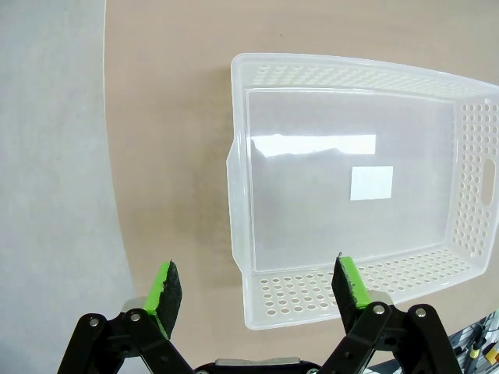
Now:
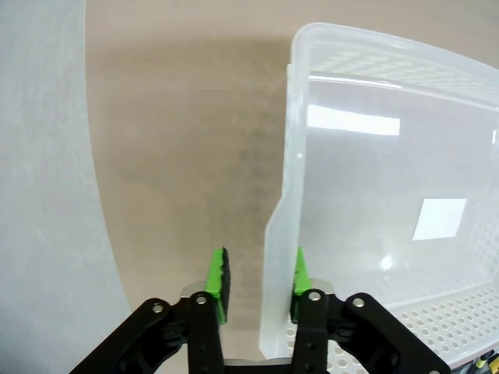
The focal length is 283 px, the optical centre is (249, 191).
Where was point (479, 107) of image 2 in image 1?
[388, 94]
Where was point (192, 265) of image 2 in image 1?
[184, 229]
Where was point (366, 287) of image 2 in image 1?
[320, 243]
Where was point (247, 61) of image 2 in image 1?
[213, 83]
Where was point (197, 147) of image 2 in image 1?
[184, 140]
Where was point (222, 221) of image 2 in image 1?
[203, 192]
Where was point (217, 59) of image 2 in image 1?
[194, 83]
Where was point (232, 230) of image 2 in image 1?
[211, 198]
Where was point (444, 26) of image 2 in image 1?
[349, 40]
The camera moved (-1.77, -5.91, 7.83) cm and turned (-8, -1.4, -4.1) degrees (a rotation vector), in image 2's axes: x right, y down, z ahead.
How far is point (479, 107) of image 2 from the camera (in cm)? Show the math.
In image 1: (388, 94)
Lens distortion: too large to triangulate
Depth ≈ 15.7 cm
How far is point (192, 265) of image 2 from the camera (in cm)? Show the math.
In image 1: (184, 229)
Lens distortion: small
With the camera's turn undone = (184, 229) rotated by (8, 1.4, 4.1) degrees = (191, 185)
Disparity in y = 185 − 265 = -80 px
Pixels from centre = 185 − 191 = -6 px
Depth = (focal length × move down − pixels from centre × move ahead) / disparity = (283 × (-5.91) − (-6) × 7.83) / (-80) = (-1672.53 − (-46.98)) / (-80) = -1625.55 / (-80) = 20.3 cm
